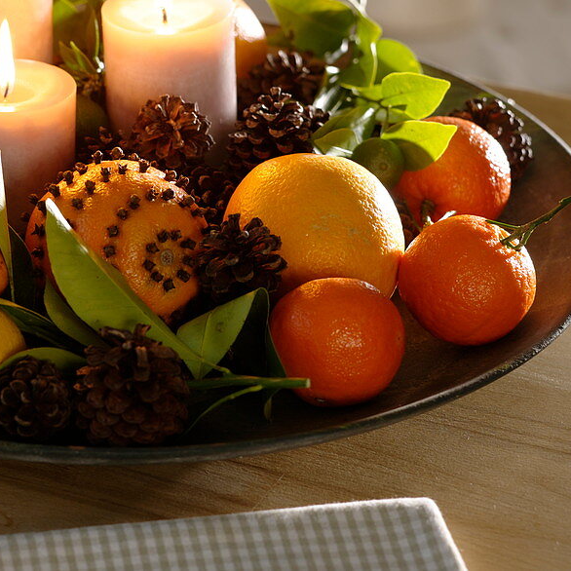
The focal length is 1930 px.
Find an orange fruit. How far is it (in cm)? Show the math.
Position in the image: (323, 218)
Opposite edges: (247, 175), (399, 259)
Size in the image = sqrt((399 - 247)**2 + (259 - 175)**2) = 174 px
Real size ~ 8.1 cm
Distance = focal length * real size / size in the image = 1930 * 8.1 / 174 = 89.8 cm
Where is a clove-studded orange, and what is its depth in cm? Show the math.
Position in the image: (130, 227)
Opposite edges: (60, 177), (196, 279)
Size in the image = sqrt((196 - 60)**2 + (279 - 177)**2) = 170 px
Real size ~ 7.7 cm
Distance = focal length * real size / size in the image = 1930 * 7.7 / 170 = 87.4 cm
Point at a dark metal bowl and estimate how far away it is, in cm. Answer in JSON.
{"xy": [243, 421], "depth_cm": 85.4}
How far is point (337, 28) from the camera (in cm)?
110.1
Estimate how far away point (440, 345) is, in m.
0.909
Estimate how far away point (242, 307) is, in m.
0.848
